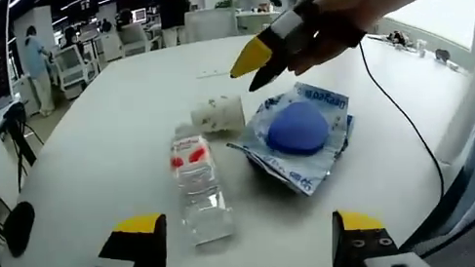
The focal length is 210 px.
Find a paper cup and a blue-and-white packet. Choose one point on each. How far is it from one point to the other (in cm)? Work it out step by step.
Paper cup: pixel (217, 114), depth ≈ 30.6 cm
Blue-and-white packet: pixel (302, 172), depth ≈ 21.5 cm
Gap in the image plane ≈ 12.5 cm
Depth gap = 30.6 − 21.5 = 9.1 cm
Total distance = √(gap in the image plane² + depth gap²) = √(12.5² + 9.1²) = 15.5 cm
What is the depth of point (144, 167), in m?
0.278
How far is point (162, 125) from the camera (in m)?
0.373
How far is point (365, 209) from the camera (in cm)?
20.2
